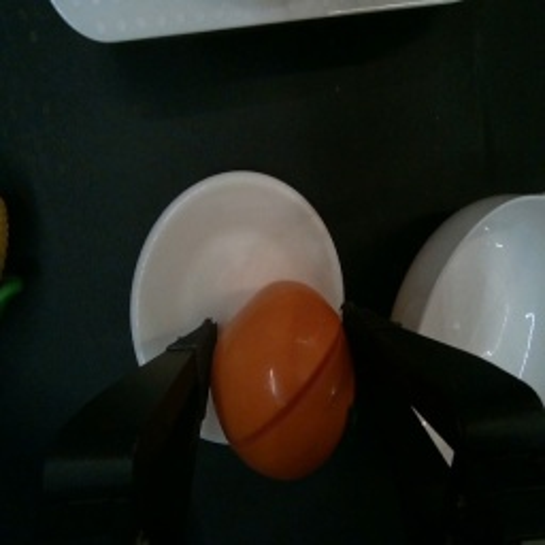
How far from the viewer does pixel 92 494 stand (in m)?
0.068

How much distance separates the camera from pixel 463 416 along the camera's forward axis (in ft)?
0.236

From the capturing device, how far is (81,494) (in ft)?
0.224

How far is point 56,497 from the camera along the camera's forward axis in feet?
0.224

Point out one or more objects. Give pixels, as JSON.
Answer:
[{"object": "small round orange-red fruit", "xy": [282, 377]}]

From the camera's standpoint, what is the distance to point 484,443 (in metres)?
0.071
